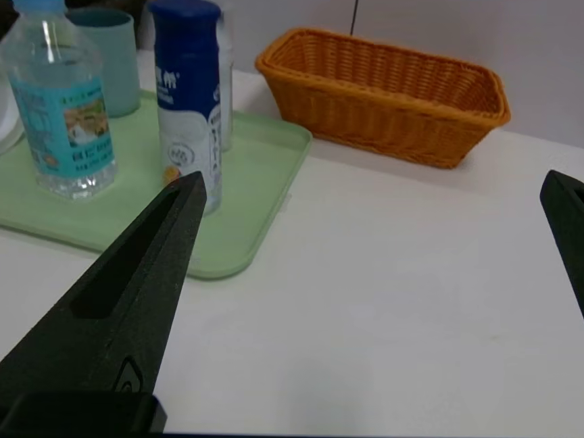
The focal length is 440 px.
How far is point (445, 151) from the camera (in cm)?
50.7
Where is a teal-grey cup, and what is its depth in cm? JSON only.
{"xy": [112, 34], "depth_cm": 44.9}
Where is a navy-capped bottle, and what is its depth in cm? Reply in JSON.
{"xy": [184, 14], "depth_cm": 28.8}
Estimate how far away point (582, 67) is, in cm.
59.2
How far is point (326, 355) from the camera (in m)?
0.301
